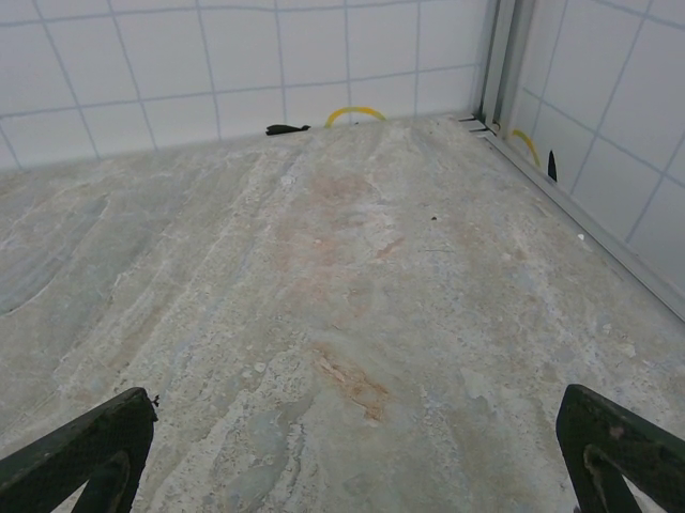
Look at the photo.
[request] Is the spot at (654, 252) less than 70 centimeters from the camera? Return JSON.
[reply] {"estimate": true}
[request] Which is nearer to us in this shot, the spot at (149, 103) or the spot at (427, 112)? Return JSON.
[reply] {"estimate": "spot at (149, 103)"}
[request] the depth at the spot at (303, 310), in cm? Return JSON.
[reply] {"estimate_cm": 24.9}
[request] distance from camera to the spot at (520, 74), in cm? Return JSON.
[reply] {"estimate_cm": 45.8}
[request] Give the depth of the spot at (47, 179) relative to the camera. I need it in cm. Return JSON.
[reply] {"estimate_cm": 38.2}
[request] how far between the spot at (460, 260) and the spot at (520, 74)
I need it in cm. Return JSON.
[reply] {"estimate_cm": 29.6}
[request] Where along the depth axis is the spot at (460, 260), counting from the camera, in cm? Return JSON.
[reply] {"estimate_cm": 27.8}
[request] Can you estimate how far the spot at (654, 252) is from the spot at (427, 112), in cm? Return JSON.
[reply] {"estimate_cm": 28.4}
